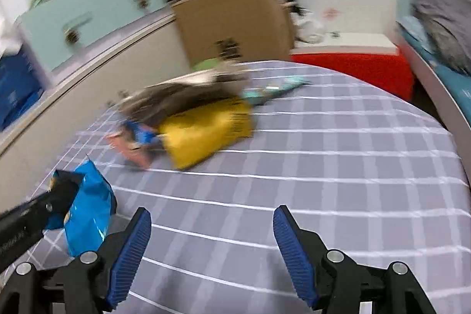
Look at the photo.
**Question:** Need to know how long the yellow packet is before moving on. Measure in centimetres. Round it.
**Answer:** Roughly 9 cm at its longest.

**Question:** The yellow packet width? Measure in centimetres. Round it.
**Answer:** 5 cm or so.

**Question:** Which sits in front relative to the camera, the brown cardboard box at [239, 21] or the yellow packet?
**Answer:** The closer one is the yellow packet.

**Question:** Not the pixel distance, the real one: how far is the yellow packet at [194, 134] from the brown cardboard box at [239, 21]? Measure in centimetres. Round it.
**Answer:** I get 87 cm.

